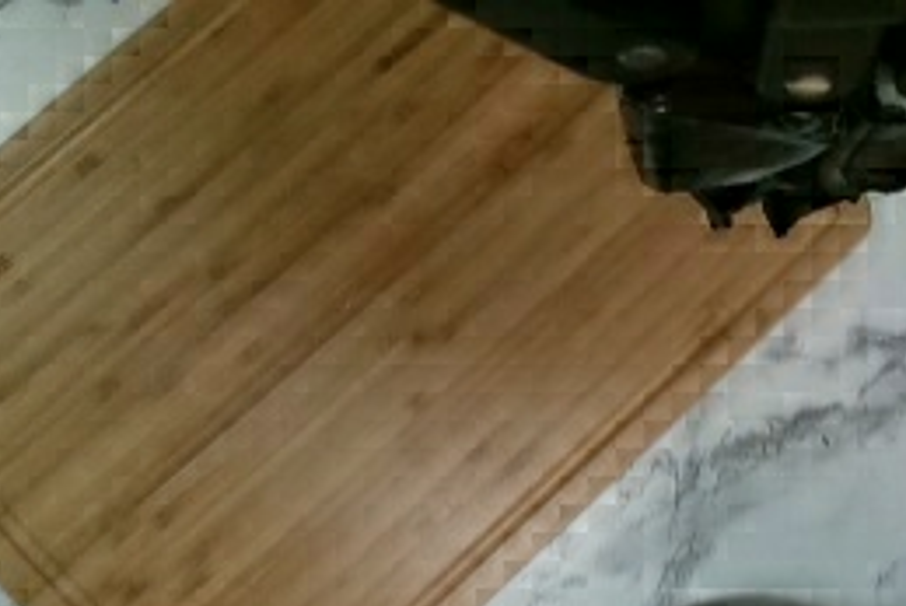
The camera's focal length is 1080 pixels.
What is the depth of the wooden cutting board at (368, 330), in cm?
49.4
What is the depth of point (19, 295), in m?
0.48
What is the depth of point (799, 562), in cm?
52.3
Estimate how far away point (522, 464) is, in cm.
50.0
